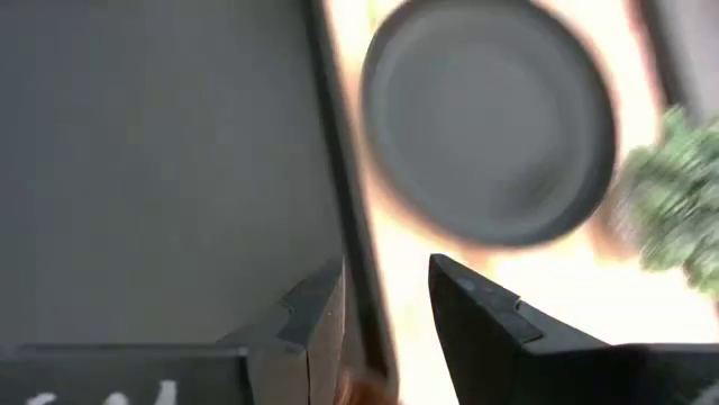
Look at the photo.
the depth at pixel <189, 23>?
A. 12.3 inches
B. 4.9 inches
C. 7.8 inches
A.
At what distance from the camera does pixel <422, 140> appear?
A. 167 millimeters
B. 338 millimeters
B.
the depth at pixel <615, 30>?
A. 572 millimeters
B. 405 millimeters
B.
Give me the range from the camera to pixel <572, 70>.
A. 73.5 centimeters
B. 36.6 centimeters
B.
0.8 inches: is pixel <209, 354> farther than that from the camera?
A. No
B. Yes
B.
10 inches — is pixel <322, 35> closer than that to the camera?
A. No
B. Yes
A.
